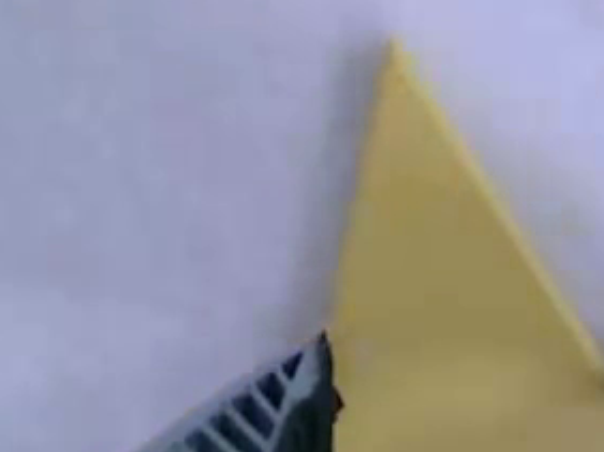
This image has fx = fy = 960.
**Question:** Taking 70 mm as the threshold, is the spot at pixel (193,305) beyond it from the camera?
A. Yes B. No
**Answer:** A

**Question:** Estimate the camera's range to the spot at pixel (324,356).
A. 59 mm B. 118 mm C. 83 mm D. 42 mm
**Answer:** B

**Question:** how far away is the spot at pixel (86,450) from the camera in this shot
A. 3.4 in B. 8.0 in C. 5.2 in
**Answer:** C

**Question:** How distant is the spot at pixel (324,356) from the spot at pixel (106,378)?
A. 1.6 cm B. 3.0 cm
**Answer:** B

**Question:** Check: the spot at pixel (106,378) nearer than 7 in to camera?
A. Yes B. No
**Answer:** A

